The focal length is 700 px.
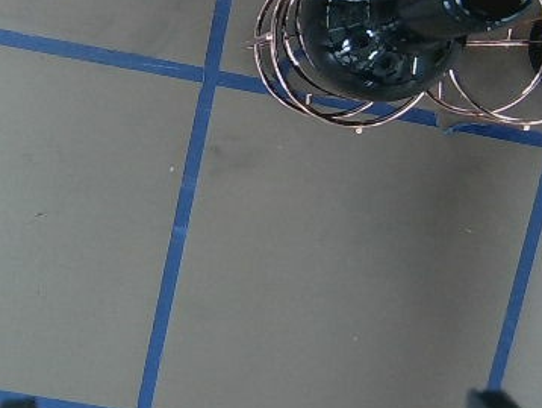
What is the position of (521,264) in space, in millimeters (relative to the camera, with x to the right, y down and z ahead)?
(170, 41, 503)

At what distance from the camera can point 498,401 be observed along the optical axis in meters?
0.146

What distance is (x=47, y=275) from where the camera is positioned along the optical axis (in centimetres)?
45.8

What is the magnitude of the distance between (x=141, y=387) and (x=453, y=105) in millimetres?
282

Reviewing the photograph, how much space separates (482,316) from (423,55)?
26.9 cm

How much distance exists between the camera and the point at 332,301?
48.9 cm

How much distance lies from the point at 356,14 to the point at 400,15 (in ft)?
0.102

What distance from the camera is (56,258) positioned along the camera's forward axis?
0.456m

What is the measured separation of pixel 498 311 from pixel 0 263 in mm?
340

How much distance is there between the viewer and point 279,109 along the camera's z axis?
45.7 cm

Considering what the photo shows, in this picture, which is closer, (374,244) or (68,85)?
(68,85)

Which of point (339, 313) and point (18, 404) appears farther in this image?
point (339, 313)

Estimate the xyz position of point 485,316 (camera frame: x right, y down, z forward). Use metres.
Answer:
(0.146, 0.076, 0.507)

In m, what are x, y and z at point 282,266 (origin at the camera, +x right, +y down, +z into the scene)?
(0.007, 0.041, 0.479)

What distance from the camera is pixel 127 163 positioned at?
45.0 cm

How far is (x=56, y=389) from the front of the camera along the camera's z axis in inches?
18.69

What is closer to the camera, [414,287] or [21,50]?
[21,50]

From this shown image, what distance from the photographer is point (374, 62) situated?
0.288m

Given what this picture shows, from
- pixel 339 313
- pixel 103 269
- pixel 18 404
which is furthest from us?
pixel 339 313

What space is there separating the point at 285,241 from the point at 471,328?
0.145m

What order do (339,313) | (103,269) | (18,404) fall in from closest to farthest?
(18,404)
(103,269)
(339,313)

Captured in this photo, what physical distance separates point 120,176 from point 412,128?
7.70 inches

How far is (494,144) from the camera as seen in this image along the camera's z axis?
1.584 ft
